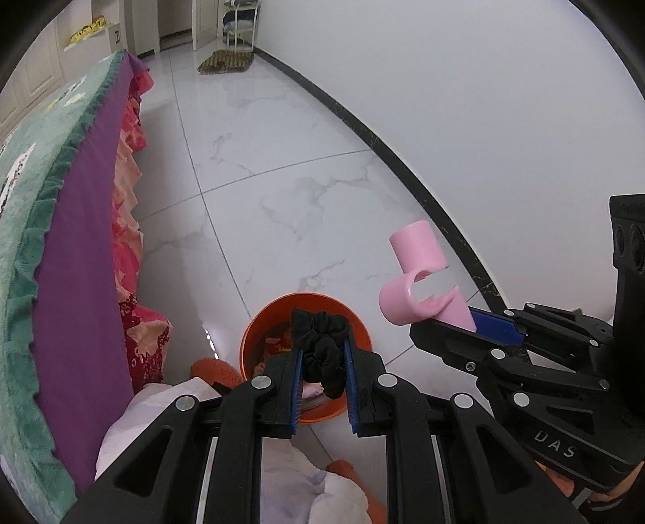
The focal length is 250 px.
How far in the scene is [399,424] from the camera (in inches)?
2.29

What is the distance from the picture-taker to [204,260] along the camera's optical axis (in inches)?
27.62

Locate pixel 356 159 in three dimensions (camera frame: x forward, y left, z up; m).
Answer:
(1.014, -0.155, 0.523)

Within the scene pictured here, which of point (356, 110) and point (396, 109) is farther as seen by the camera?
point (356, 110)

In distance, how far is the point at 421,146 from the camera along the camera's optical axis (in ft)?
2.780

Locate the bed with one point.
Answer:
(81, 242)

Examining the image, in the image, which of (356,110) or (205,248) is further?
(356,110)

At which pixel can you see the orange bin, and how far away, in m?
(365, 335), 0.420 m

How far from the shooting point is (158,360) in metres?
0.387

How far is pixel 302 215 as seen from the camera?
83.2 centimetres

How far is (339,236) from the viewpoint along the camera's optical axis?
82.8 cm

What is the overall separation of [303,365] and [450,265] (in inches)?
36.89

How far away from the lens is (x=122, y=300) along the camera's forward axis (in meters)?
0.310

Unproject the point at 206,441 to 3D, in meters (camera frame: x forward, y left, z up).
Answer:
(0.062, 0.038, -0.054)

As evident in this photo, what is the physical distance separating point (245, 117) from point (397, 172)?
80.4cm

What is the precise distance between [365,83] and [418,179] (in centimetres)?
52.9

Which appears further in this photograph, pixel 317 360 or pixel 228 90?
pixel 228 90

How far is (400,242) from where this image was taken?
125 mm

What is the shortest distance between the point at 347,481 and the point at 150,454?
0.729ft
